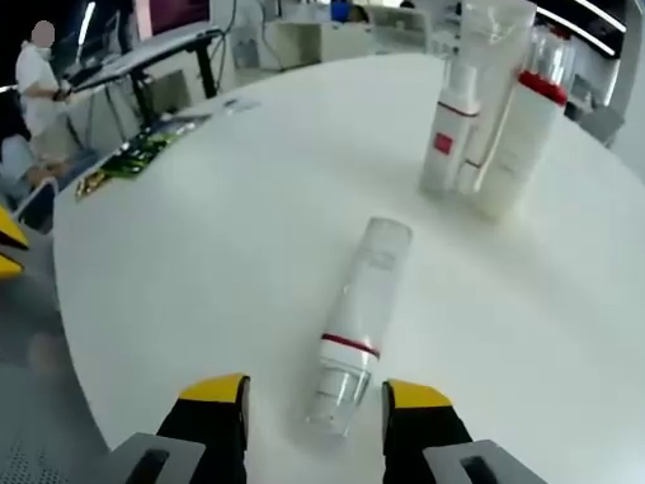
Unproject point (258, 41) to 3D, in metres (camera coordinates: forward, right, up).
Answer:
(2.609, -0.760, 2.537)

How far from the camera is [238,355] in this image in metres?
0.13

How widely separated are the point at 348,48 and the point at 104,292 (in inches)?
109.95

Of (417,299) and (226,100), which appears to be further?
(226,100)

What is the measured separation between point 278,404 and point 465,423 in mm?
102

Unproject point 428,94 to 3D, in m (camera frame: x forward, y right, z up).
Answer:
(0.419, 0.199, 0.276)

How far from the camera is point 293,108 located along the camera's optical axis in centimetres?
34.7

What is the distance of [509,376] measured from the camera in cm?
11.9

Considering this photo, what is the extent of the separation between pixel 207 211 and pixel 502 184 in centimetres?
24.0

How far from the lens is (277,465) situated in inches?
3.74

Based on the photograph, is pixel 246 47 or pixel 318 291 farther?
pixel 246 47

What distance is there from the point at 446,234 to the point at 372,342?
0.12 m

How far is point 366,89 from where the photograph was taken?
412 millimetres

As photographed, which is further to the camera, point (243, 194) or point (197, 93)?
point (197, 93)

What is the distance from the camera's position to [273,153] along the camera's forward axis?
0.27 meters

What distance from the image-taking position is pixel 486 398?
0.369 feet

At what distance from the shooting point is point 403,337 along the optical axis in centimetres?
14.1

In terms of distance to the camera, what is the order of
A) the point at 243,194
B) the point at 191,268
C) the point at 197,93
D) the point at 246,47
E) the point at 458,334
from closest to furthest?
the point at 458,334
the point at 191,268
the point at 243,194
the point at 197,93
the point at 246,47

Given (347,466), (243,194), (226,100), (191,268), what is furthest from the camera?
(226,100)

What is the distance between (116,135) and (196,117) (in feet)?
4.61

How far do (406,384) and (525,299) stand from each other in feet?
0.43

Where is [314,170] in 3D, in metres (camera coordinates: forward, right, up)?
(0.242, -0.007, 0.066)

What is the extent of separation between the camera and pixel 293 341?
14.0cm
